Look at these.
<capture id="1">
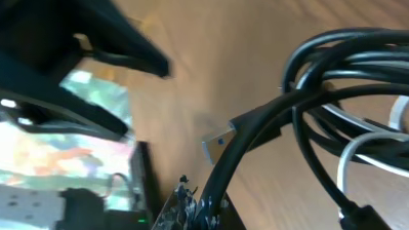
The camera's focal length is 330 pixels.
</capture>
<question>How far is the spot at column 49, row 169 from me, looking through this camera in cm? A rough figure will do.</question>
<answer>116 cm</answer>
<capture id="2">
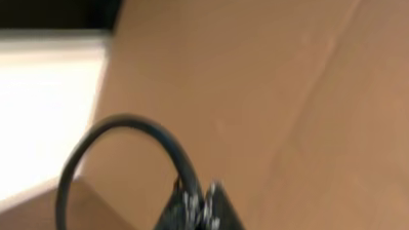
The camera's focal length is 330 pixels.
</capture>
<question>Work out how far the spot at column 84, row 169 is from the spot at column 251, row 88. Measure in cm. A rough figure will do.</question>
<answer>52 cm</answer>
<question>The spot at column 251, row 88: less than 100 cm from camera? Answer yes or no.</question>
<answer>yes</answer>
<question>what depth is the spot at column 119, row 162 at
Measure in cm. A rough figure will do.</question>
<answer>79 cm</answer>
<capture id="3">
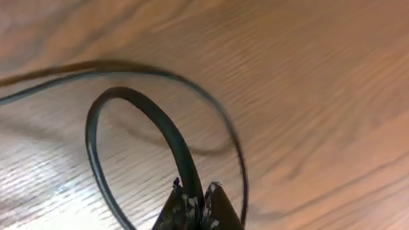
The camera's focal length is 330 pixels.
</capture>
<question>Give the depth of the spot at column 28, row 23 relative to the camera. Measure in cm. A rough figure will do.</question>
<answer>21 cm</answer>
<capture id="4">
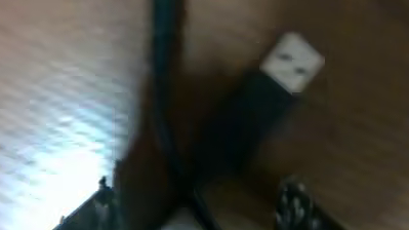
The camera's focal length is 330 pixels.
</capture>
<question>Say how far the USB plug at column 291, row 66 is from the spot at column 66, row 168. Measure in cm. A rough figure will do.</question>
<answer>7 cm</answer>
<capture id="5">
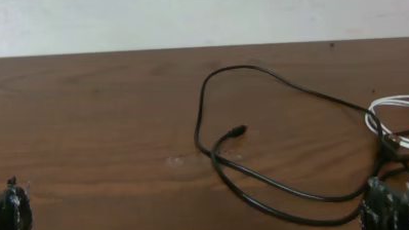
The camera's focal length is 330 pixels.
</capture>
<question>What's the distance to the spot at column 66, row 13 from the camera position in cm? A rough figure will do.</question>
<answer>55 cm</answer>
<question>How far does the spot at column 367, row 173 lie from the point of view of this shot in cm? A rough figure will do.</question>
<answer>35 cm</answer>
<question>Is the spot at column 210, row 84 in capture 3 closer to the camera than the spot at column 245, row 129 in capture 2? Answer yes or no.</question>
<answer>yes</answer>
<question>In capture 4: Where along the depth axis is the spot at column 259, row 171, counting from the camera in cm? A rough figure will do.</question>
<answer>10 cm</answer>
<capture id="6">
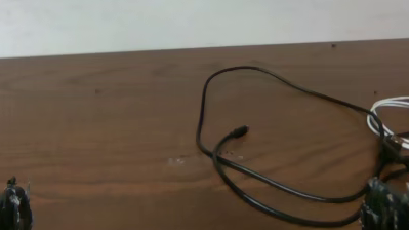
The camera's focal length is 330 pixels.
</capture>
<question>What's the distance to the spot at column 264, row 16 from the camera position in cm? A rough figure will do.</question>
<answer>60 cm</answer>
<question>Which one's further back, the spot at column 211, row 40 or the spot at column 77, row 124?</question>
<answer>the spot at column 211, row 40</answer>
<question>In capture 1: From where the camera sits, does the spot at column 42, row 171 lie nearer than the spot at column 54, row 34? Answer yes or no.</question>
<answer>no</answer>
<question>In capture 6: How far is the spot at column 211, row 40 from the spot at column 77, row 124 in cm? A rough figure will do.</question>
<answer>30 cm</answer>
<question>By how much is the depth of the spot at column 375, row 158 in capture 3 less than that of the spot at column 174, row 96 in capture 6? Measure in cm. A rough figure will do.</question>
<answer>11 cm</answer>
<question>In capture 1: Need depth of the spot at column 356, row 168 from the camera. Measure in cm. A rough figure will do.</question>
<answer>27 cm</answer>
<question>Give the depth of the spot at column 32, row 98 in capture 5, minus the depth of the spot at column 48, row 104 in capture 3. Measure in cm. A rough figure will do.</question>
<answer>23 cm</answer>
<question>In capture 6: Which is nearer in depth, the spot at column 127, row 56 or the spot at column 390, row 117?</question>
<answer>the spot at column 390, row 117</answer>
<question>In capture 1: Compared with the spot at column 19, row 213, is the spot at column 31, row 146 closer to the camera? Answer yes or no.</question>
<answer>no</answer>
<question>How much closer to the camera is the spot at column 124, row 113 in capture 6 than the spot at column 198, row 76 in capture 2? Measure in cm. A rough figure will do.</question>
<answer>19 cm</answer>
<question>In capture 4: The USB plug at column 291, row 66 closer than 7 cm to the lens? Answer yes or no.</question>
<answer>no</answer>
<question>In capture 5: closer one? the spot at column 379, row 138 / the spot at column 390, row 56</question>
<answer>the spot at column 379, row 138</answer>
